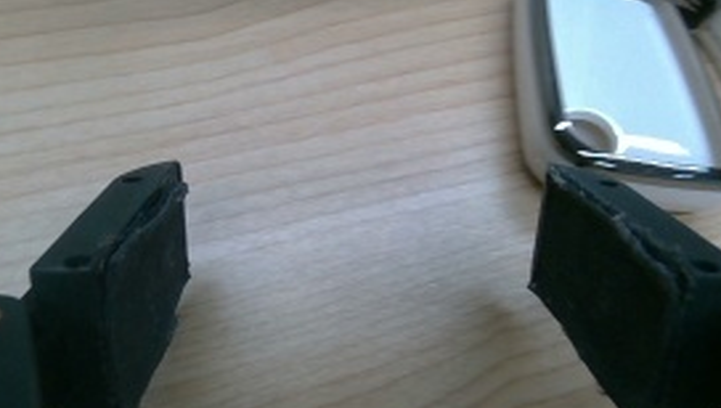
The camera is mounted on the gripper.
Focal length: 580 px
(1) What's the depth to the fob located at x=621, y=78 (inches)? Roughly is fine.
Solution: Approx. 5 in
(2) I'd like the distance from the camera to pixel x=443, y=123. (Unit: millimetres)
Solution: Approx. 134 mm
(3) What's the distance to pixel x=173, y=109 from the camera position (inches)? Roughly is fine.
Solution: Approx. 5 in
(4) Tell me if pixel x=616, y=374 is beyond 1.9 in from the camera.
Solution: Yep
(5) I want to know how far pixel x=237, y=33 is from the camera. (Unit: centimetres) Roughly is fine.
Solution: Approx. 14 cm
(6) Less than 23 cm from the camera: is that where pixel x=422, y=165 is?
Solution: Yep
